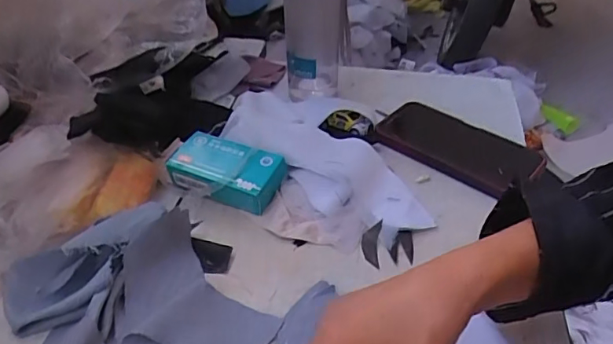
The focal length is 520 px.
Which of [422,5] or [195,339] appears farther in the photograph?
[422,5]

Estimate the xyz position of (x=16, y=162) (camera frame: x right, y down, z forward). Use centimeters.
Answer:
(-25.3, -0.8, 45.2)

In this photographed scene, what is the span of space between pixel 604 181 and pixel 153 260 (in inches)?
13.51

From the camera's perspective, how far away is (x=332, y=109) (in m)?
0.567

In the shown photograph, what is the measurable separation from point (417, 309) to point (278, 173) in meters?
0.248

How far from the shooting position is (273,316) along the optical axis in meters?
0.398

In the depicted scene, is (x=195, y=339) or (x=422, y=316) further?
(x=195, y=339)

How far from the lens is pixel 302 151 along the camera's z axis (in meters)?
0.515

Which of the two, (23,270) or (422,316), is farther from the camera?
(23,270)

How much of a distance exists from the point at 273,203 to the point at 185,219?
0.278ft

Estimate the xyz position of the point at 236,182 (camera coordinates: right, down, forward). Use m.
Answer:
(-0.064, 0.010, 0.472)

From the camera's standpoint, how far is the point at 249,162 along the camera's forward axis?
1.610ft

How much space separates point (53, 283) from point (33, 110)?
22.7 cm

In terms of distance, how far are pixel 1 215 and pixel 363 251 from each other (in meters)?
0.304

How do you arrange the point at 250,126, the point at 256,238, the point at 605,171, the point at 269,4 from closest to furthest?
the point at 605,171, the point at 256,238, the point at 250,126, the point at 269,4

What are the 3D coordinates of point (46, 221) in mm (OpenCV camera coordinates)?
(-219, 41, 434)

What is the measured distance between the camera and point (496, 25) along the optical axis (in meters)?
1.398

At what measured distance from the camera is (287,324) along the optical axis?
38.2 cm

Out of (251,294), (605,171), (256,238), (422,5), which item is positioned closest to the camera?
(605,171)

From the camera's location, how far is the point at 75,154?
460 mm

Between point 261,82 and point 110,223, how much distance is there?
1.034 feet

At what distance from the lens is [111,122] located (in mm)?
486

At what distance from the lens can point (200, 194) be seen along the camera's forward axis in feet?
1.632
